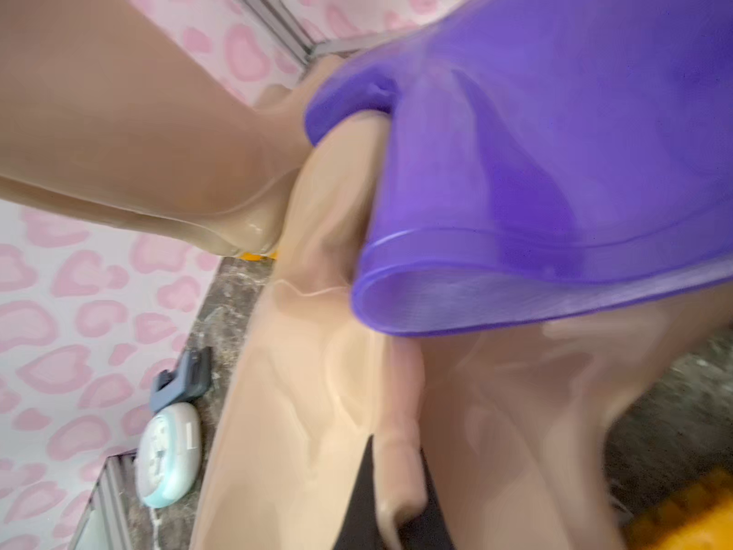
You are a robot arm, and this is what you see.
[request] What's the camera's distance to the spot at pixel (159, 239)? [mm]
[reply] 507 millimetres
[request] depth from camera for the spot at pixel (79, 189)
[mm]
[reply] 245 millimetres
[request] How far is the spot at pixel (159, 239) to the spot at pixel (79, 189)? [mm]
[reply] 284 millimetres
